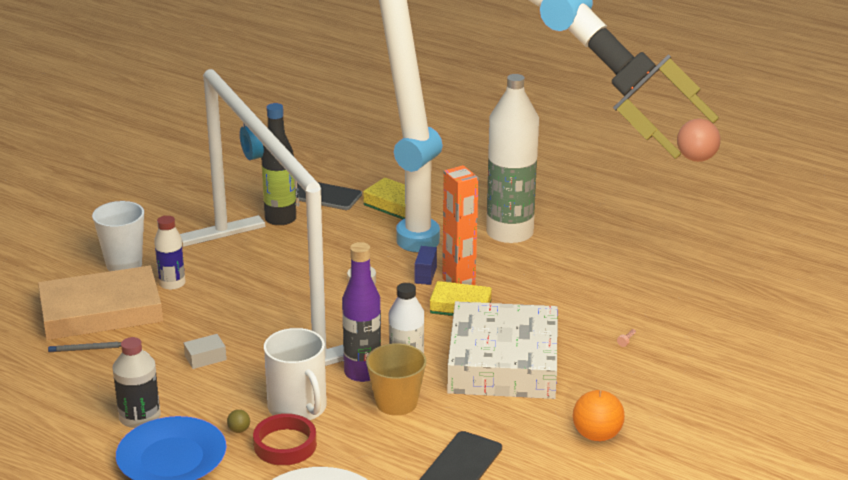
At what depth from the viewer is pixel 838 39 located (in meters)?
3.537

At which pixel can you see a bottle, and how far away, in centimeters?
(360, 315), 229.2 centimeters

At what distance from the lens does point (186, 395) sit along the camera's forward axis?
232.5 centimetres

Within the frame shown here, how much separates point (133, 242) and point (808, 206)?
4.164ft

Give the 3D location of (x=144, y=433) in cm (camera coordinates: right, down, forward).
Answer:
(-41.8, 28.9, 222.3)

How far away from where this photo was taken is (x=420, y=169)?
262.2 cm

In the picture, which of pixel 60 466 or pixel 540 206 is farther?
pixel 540 206

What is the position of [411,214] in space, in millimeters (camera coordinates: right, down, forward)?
(-22, -46, 2673)

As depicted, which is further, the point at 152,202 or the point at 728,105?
the point at 728,105

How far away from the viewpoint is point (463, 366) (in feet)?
7.552

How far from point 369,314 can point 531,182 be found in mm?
522

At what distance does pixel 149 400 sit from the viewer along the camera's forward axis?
7.345 feet

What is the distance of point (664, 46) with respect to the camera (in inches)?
137.68

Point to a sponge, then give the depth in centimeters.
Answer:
(454, 294), 252.4 centimeters

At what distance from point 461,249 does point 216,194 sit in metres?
0.475

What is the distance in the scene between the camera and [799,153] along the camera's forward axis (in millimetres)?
3034

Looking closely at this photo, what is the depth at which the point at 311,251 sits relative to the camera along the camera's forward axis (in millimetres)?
2283

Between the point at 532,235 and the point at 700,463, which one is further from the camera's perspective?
the point at 532,235

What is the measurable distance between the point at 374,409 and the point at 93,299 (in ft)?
1.771
